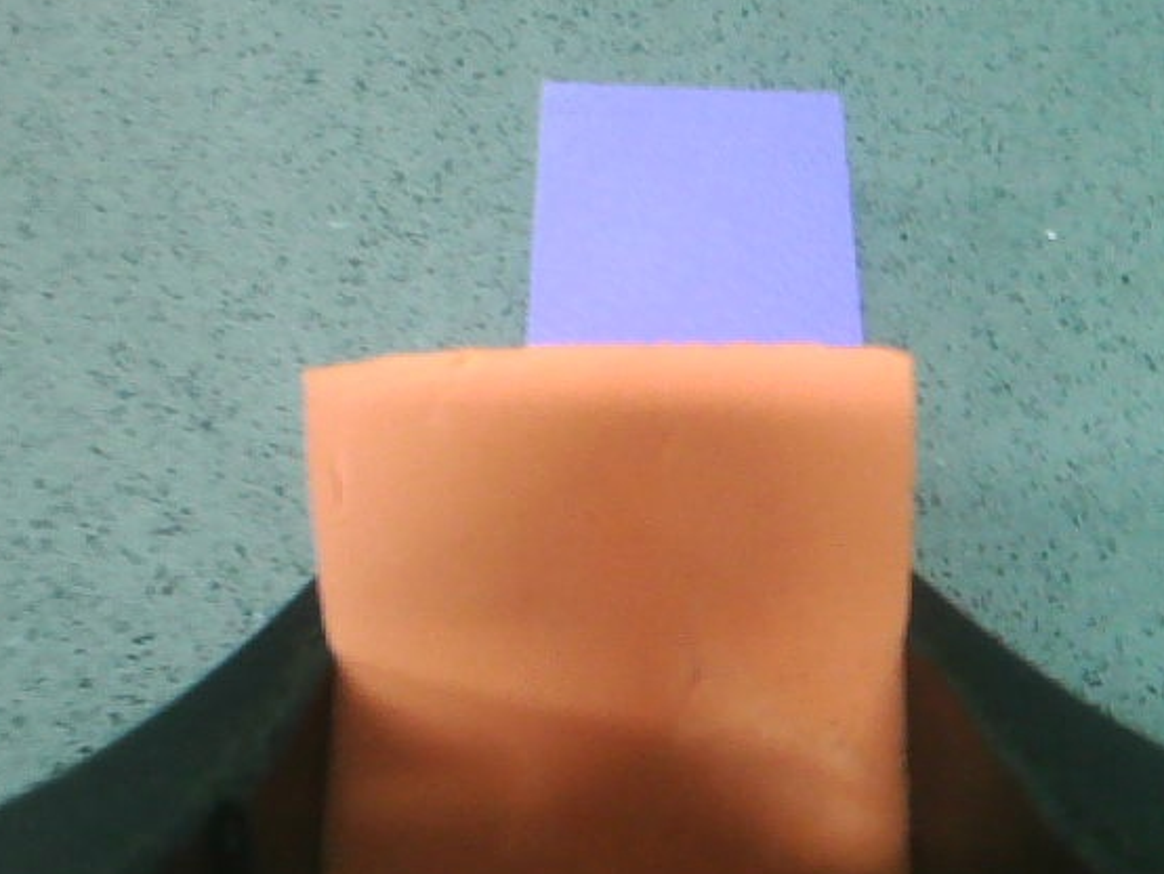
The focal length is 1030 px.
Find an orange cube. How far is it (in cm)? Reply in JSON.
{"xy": [612, 620], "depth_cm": 9.1}
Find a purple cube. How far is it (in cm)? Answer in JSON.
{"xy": [696, 215], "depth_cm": 19.5}
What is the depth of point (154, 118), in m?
0.27
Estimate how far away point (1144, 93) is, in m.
0.29
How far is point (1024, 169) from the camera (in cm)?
27.5
